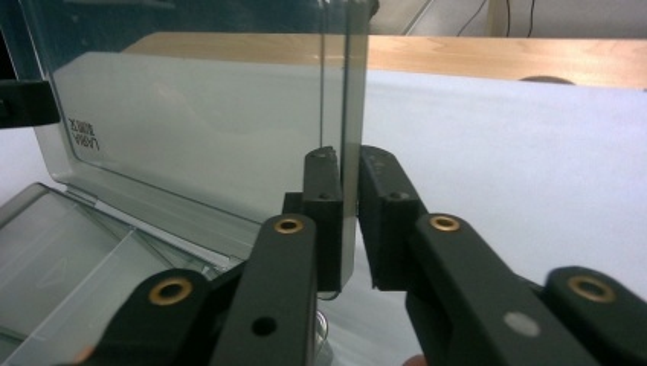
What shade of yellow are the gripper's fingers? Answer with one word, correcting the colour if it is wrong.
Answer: Black
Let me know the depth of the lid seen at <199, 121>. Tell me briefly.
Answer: The z-distance from the camera to the lid seen at <199, 121> is 16.1 cm.
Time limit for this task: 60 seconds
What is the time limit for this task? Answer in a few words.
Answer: 60 seconds
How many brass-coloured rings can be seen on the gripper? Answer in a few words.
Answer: four
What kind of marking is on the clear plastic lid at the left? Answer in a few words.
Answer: small dark printed lettering
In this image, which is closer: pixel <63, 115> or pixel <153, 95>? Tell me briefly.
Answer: Checking pixel <63, 115> against pixel <153, 95>, the one with less depth is pixel <153, 95>.
